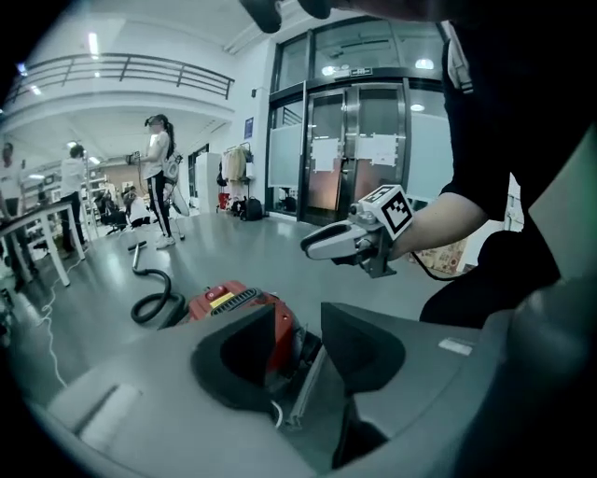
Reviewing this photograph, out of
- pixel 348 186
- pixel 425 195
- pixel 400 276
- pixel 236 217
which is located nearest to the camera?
pixel 400 276

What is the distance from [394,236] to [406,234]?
0.135 feet

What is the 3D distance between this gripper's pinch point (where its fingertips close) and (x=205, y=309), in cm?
27.1

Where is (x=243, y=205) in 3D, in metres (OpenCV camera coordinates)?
(-1.072, -0.603, 2.680)

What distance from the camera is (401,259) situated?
1450mm

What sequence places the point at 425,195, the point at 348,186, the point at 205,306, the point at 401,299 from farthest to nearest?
the point at 348,186
the point at 425,195
the point at 401,299
the point at 205,306

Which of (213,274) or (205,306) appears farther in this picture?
(213,274)

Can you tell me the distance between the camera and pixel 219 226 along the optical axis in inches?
84.82

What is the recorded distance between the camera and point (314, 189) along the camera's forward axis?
2381 mm

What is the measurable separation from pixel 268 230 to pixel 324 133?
5.963 feet

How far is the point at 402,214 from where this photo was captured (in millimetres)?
201

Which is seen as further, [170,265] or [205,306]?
[170,265]

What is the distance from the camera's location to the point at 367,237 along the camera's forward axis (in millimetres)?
216

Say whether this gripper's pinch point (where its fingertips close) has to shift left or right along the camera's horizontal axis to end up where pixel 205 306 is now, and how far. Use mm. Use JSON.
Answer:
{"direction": "left", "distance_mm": 211}

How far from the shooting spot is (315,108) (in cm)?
192.0

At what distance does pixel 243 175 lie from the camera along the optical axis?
2.394 m

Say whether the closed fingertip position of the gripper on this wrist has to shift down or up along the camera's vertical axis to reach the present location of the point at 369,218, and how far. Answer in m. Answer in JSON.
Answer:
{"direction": "up", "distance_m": 0.082}

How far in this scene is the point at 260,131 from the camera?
2.419m

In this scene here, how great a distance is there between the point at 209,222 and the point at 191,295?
192.5 centimetres

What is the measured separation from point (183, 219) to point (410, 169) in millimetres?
4006

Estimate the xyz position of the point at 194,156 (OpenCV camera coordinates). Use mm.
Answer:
(-4502, -3483, 4847)

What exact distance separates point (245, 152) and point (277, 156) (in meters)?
0.638

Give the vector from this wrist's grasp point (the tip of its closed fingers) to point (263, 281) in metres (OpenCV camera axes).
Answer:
(-0.263, 0.288, 0.900)

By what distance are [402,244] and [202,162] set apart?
13.962ft

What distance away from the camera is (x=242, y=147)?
2.352 m

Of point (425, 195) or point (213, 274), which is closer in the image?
point (213, 274)

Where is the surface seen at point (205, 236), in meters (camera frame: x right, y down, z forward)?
(-1.236, 0.010, 1.699)
